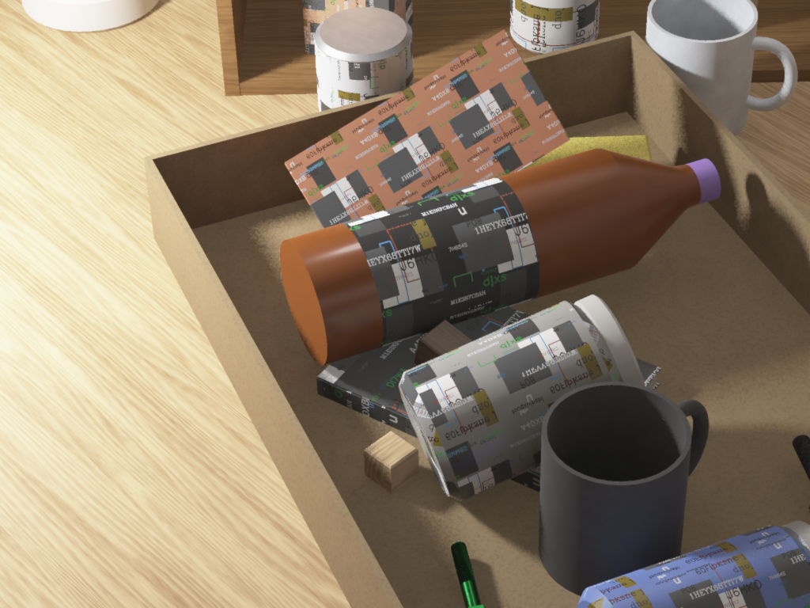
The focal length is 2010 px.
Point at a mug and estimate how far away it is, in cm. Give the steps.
Location: (615, 448)
Opposite edges: (540, 487), (686, 491)
Size in the image = sqrt((686 - 540)^2 + (491 - 487)^2) = 146 px
Actual size: about 8.6 cm
Depth = focal length * actual size / size in the image = 2010 * 8.6 / 146 = 118.4 cm
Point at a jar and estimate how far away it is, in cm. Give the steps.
Location: (510, 391)
Opposite edges: (419, 442), (630, 348)
Size in the image = sqrt((630 - 419)^2 + (442 - 348)^2) = 231 px
Actual size: about 14.6 cm
Depth = focal length * actual size / size in the image = 2010 * 14.6 / 231 = 127.0 cm
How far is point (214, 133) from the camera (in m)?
1.61
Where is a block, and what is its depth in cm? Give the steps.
Location: (391, 462)
Opposite edges: (369, 478), (413, 446)
Size in the image = sqrt((413 - 369)^2 + (478 - 446)^2) = 54 px
Actual size: about 3.6 cm
Depth = focal length * actual size / size in the image = 2010 * 3.6 / 54 = 134.0 cm
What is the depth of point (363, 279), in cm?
131.8
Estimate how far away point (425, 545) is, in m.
1.26
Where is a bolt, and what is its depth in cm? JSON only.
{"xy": [465, 575], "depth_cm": 122.4}
